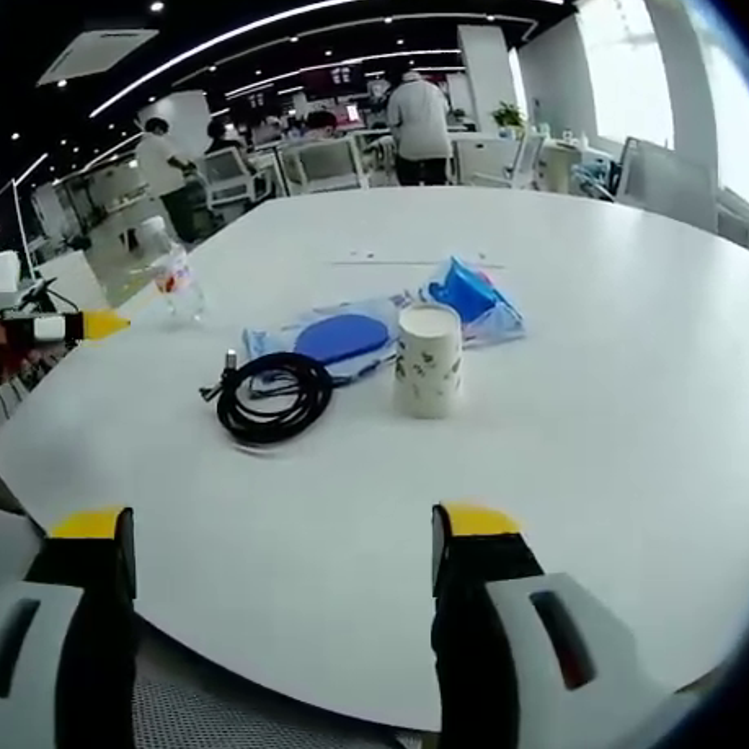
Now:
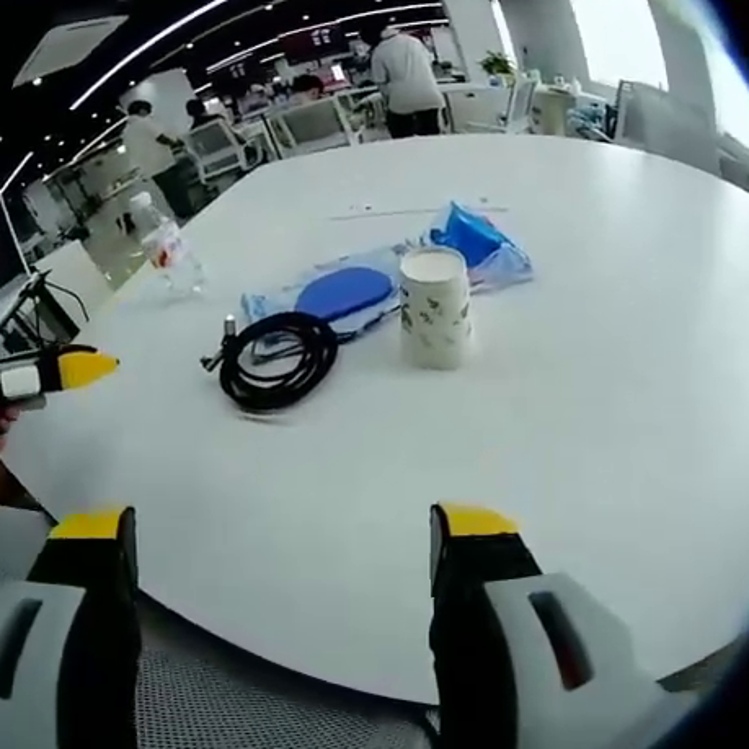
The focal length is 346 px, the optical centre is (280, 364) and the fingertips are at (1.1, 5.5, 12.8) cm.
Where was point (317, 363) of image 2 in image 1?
[312, 403]
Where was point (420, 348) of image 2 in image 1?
[411, 398]
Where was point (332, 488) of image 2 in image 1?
[321, 522]
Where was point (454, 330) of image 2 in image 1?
[444, 383]
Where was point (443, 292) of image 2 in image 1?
[436, 347]
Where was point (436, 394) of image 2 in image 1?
[426, 440]
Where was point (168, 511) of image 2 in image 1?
[161, 533]
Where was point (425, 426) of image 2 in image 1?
[411, 470]
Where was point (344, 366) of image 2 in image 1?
[338, 409]
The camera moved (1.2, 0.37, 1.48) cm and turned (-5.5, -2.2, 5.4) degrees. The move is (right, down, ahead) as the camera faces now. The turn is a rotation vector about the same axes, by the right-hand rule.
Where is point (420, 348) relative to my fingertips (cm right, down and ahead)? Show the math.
In image 1: (411, 398)
Lens distortion: small
Corrected for the turn = (411, 398) rotated by (5.5, 2.2, -5.4) degrees = (427, 352)
Shift in x = 427 - 420 = 7 px, too small to triangulate
Depth ~ 26.2 cm
Right of the camera ~ 11.3 cm
Down from the camera ~ -1.3 cm
Offset = (right, down, depth) - fingertips = (11.3, -1.3, 26.2) - (1.1, 5.5, 12.8) = (10.2, -6.8, 13.4) cm
If I closed now, would that point be between the fingertips? no
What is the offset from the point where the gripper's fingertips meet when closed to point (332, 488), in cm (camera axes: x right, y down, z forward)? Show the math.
In image 1: (321, 522)
Lens distortion: too large to triangulate
Depth ~ 22.5 cm
Right of the camera ~ 3.6 cm
Down from the camera ~ 8.5 cm
Offset = (right, down, depth) - fingertips = (3.6, 8.5, 22.5) - (1.1, 5.5, 12.8) = (2.5, 3.0, 9.7) cm
If I closed now, would that point be between the fingertips? no
